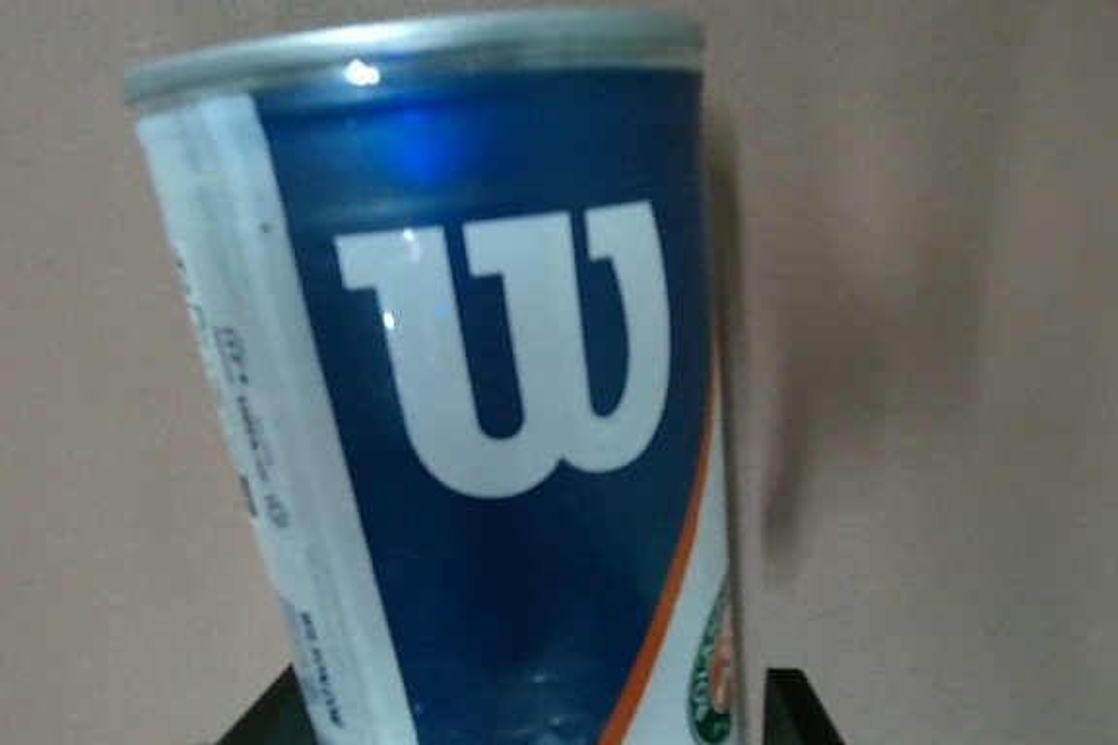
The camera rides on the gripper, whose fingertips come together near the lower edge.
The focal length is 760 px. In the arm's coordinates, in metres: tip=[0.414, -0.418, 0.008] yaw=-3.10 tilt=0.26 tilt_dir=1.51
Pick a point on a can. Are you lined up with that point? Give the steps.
Can: at (437, 224)
Spot straight below the gripper: (555, 656)
Offset right in the image ≈ -0.002 m
Offset up in the image ≈ 0.108 m
Image right, in the arm's axes = (cos(yaw), sin(yaw)) = (cos(-3.10), sin(-3.10)) = (-0.999, -0.042)
Image up, in the arm's axes = (-sin(yaw), cos(yaw)) = (0.042, -0.999)
Move = offset right × image right + offset up × image up = -0.002 × (-0.999, -0.042) + 0.108 × (0.042, -0.999) = (0.007, -0.108) m
New position = tip + move = (0.414, -0.418) + (0.007, -0.108) = (0.421, -0.526) m
Length of the move = √(0.007² + (-0.108)²) = 0.108 m
Lined up (within 0.02 m)? 0.108 ≥ 0.02, so no
